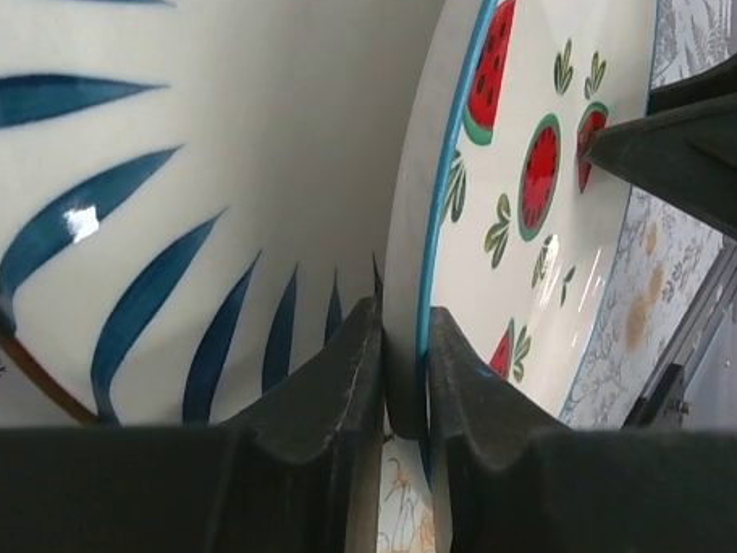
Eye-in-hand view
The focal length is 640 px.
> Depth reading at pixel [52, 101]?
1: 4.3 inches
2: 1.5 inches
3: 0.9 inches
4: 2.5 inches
1
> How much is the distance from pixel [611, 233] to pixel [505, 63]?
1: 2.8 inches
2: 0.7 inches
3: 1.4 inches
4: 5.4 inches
4
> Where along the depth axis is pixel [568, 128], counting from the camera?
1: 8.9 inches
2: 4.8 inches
1
